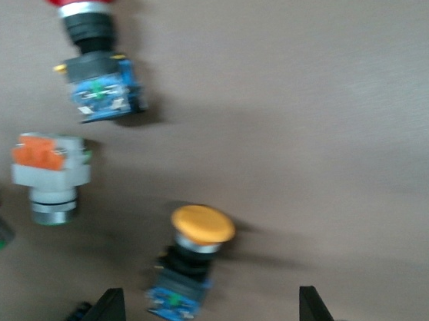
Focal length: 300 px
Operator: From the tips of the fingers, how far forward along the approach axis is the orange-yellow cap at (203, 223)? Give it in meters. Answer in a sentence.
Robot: The remaining forward travel before the fingers are even with the orange-yellow cap at (203, 223) is 0.032 m.
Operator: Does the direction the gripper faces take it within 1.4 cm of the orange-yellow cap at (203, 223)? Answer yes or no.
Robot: No
